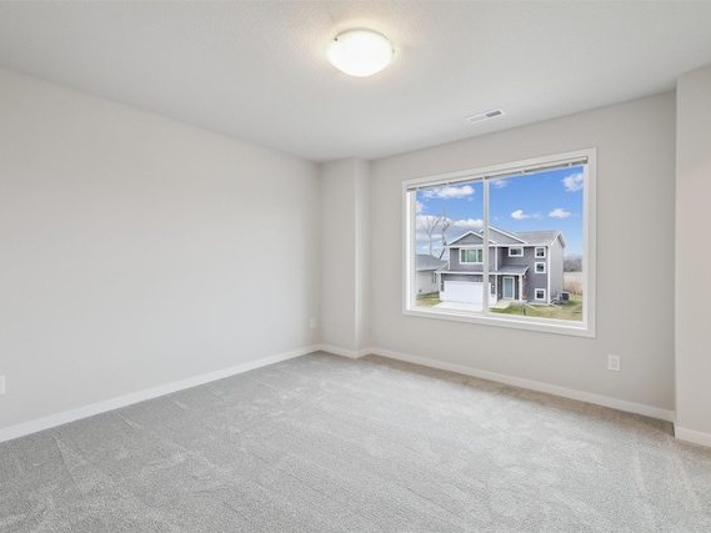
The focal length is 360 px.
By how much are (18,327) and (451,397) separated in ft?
10.7

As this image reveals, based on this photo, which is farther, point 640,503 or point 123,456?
point 123,456

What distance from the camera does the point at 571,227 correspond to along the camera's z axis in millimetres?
3218

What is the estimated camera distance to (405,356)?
428cm

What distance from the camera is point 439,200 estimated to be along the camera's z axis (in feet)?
13.6

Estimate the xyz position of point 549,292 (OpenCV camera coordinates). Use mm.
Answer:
(1847, 250, 3396)

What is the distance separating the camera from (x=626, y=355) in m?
2.86

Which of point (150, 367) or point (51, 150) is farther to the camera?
point (150, 367)

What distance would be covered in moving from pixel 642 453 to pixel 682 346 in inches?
30.3

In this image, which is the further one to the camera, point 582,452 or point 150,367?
point 150,367

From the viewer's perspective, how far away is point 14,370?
2468 millimetres

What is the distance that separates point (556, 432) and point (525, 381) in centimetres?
90

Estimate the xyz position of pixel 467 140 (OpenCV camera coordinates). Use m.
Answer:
(1.17, -1.31, 3.72)

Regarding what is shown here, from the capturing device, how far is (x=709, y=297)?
89.7 inches

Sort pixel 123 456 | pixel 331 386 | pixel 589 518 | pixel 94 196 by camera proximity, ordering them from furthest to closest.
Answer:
pixel 331 386
pixel 94 196
pixel 123 456
pixel 589 518

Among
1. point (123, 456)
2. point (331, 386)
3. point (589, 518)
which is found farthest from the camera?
point (331, 386)

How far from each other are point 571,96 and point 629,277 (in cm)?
150

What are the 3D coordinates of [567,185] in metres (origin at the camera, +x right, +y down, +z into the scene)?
(1.94, -0.74, 3.24)

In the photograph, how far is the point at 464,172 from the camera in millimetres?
3761

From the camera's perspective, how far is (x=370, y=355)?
4.51 metres

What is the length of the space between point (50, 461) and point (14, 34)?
8.06 ft

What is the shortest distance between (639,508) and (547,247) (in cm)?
218

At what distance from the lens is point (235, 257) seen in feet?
12.5
